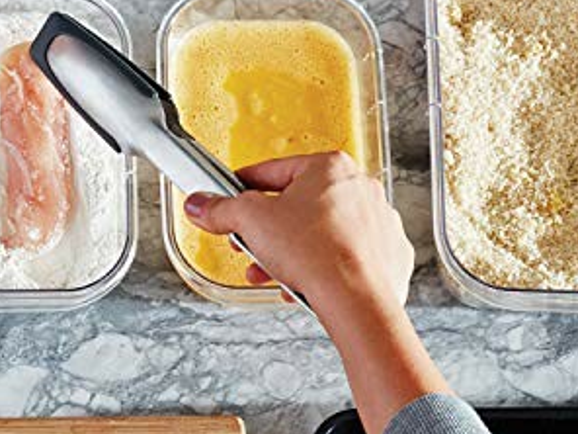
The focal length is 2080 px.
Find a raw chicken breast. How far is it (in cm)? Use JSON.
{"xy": [32, 153], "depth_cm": 122.7}
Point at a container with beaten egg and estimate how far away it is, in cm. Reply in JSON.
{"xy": [264, 98], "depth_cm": 126.5}
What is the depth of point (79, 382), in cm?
122.3
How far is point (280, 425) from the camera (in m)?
1.221
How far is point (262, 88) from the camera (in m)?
1.267
